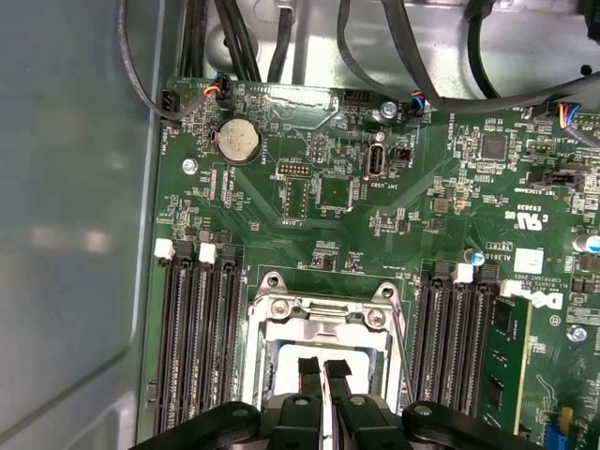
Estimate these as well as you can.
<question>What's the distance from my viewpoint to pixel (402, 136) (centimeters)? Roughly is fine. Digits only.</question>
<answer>18</answer>
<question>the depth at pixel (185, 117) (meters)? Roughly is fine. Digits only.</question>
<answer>0.18</answer>
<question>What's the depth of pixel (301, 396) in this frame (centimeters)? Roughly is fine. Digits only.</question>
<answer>12</answer>
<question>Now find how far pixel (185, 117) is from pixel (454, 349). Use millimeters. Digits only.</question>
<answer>173</answer>
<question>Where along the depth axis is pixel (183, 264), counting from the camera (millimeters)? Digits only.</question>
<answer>172</answer>
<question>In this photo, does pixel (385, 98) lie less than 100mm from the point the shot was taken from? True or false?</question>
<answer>false</answer>
